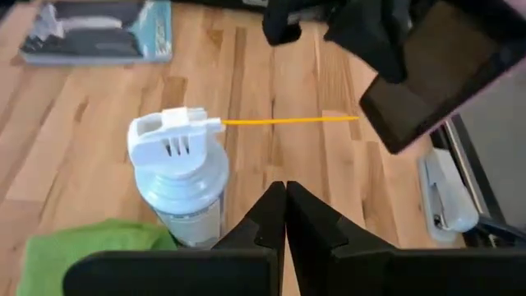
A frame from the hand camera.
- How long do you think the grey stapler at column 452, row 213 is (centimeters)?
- It comes to about 11.6 cm.
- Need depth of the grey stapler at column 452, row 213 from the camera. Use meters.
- The camera is 0.330 m from the grey stapler at column 452, row 213.
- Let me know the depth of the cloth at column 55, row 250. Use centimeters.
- That's 27.5 cm.
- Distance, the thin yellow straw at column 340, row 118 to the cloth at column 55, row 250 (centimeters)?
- I'd say 40.7 cm.
